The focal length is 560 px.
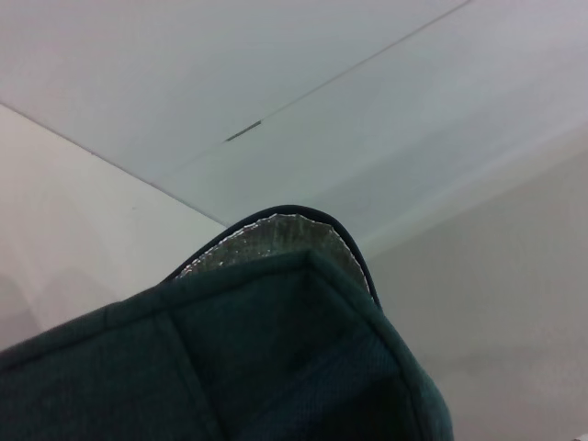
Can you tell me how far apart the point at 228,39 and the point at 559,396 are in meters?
1.386

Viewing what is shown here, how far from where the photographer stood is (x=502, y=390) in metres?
1.482

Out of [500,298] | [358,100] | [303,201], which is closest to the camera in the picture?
[358,100]

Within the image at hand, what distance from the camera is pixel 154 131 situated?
20.95 inches

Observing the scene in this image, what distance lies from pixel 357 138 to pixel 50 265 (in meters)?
0.468

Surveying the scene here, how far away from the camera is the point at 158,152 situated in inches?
22.34

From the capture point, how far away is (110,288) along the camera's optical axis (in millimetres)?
444

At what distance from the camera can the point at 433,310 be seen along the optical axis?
1.504 metres

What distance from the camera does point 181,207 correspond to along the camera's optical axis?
0.688m

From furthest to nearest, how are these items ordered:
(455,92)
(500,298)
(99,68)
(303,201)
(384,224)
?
(500,298)
(384,224)
(303,201)
(455,92)
(99,68)

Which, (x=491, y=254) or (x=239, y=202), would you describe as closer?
(x=239, y=202)

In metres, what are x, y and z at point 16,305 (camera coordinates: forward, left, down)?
(0.333, 0.160, 0.049)

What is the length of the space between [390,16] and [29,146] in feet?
1.096

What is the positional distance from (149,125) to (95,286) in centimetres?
16.9

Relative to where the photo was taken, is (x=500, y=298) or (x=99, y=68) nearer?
(x=99, y=68)

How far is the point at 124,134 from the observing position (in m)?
0.515

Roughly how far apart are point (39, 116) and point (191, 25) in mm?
141

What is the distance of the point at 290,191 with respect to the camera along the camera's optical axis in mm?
825

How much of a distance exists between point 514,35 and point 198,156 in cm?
40.0

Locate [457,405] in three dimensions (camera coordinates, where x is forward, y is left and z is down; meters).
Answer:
(1.490, -0.448, 0.483)

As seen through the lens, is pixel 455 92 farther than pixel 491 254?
No

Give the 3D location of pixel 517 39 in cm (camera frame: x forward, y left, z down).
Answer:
(68.1, -27.6, -22.2)

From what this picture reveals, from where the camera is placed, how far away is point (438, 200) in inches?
49.89
